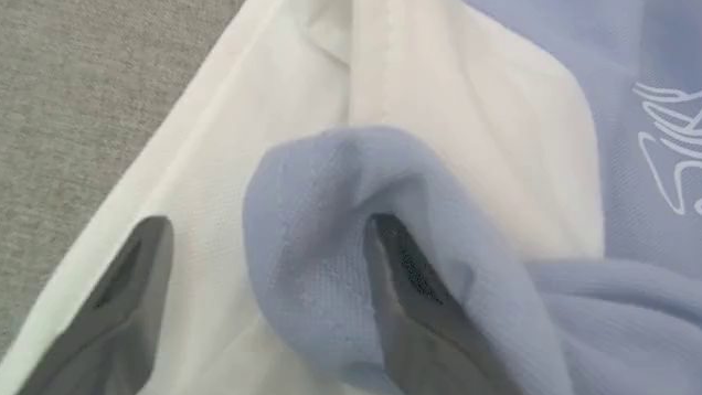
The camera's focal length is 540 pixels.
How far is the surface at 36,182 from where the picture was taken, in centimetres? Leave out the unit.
11
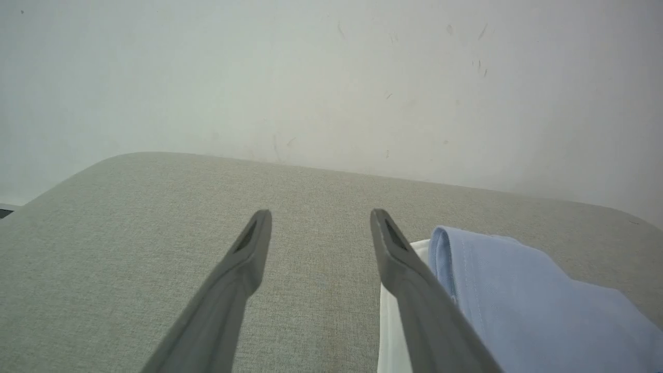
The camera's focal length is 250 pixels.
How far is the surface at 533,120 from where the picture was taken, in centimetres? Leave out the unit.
56
